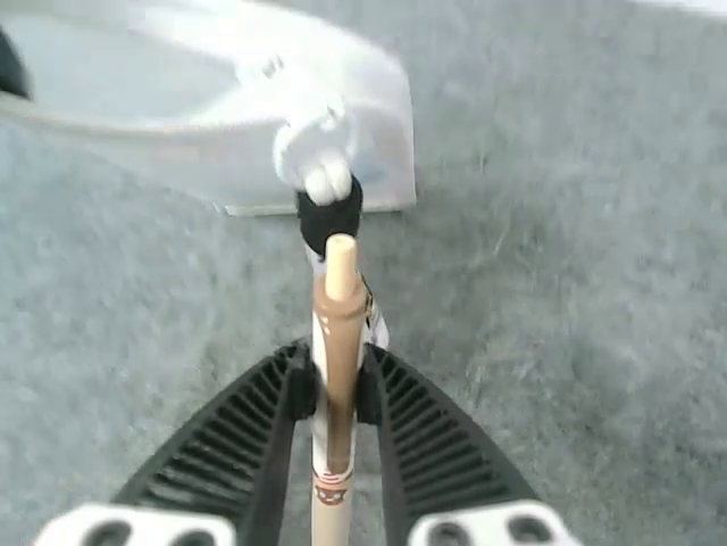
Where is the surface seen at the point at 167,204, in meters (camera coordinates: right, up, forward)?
(-0.152, 0.051, 0.376)

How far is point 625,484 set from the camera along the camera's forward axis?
0.237m

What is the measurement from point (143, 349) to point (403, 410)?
0.259 meters

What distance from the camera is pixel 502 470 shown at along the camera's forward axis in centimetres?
9.0

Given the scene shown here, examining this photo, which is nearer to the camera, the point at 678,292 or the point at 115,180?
the point at 678,292

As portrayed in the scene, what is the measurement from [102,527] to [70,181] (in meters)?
0.397

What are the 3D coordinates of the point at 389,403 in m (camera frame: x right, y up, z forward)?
(0.003, -0.029, 0.113)

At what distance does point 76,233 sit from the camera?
0.375 m

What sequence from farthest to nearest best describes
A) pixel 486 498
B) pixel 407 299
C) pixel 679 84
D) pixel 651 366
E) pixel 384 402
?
pixel 679 84, pixel 407 299, pixel 651 366, pixel 384 402, pixel 486 498

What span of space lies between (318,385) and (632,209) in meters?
0.260

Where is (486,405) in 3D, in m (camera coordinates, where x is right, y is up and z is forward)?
(0.057, -0.068, 0.264)

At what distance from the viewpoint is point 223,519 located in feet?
0.256

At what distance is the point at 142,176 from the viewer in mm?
391

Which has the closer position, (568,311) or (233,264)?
(568,311)

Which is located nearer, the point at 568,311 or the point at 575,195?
the point at 568,311

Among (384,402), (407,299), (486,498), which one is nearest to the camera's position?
(486,498)

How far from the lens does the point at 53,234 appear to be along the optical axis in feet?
1.238

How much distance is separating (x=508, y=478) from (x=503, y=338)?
19.7 centimetres

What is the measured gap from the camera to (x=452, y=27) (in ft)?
1.393

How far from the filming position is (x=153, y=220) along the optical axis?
0.371 metres

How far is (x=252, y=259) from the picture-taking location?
34.3 centimetres

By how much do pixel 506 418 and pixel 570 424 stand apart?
0.031 m

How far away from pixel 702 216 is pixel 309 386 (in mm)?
281
